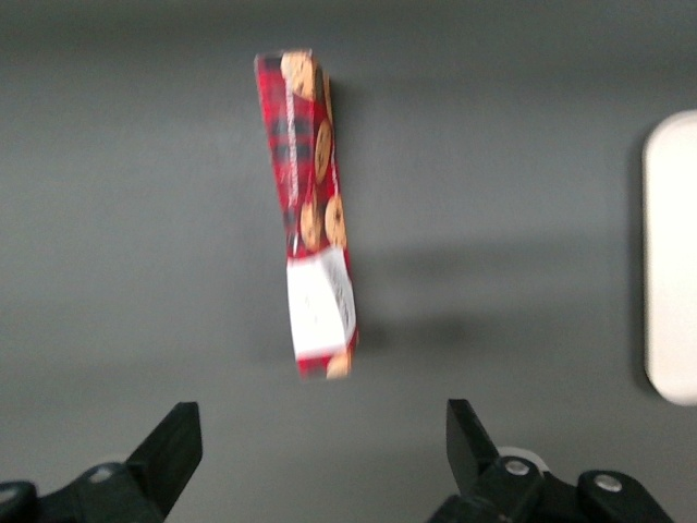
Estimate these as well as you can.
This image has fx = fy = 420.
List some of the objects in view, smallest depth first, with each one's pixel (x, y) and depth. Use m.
red cookie package: [295, 102]; 0.292 m
white rounded object: [670, 193]; 0.383 m

